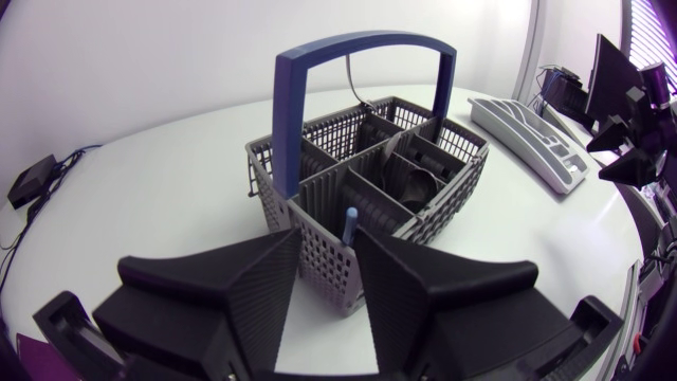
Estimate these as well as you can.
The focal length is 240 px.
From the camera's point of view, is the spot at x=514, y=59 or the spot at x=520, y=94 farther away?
spot at x=514, y=59
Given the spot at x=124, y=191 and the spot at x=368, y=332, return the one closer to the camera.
spot at x=368, y=332
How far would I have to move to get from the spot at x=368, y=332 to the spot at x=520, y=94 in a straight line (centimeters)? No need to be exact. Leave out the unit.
107
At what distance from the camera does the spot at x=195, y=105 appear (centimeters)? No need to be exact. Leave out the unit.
53
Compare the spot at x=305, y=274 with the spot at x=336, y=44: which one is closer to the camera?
spot at x=336, y=44
